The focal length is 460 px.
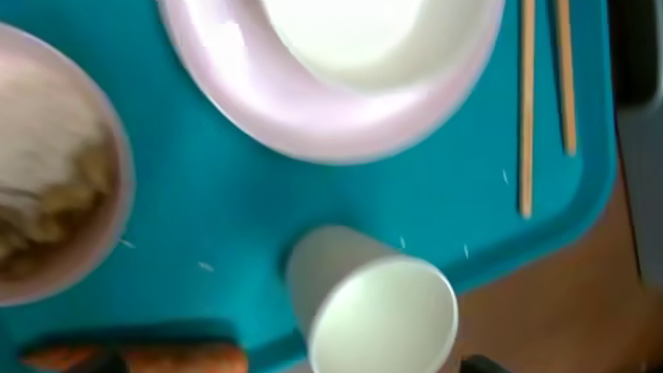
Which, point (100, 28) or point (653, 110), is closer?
point (100, 28)

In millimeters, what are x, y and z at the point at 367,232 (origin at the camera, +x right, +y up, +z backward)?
(23, -30, -296)

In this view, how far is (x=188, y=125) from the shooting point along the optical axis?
24.3cm

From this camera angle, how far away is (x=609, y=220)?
0.367 metres

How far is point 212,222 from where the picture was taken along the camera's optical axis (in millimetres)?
259

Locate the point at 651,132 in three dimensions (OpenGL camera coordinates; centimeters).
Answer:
(21.9, 3.7, -33.1)

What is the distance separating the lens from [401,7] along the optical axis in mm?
269

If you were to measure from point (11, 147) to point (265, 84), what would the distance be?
12.8 centimetres

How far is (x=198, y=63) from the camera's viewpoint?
0.230m

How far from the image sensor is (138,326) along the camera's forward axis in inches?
10.14

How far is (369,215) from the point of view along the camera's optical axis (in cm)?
29.3

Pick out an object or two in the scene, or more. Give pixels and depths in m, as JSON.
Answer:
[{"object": "teal tray", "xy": [208, 209], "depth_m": 0.257}, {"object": "plate", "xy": [251, 80], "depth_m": 0.248}, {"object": "chopsticks", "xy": [529, 83], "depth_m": 0.307}, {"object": "cup", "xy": [384, 328], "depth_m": 0.224}, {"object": "carrot", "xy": [160, 365], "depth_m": 0.245}, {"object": "scraps", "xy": [21, 216], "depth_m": 0.200}]

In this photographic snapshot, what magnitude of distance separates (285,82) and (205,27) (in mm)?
50

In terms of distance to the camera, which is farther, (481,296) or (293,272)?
(481,296)

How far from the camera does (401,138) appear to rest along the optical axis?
270mm

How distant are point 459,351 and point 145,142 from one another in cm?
27.0

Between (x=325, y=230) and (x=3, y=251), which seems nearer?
(x=3, y=251)

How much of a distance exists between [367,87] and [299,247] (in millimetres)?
104
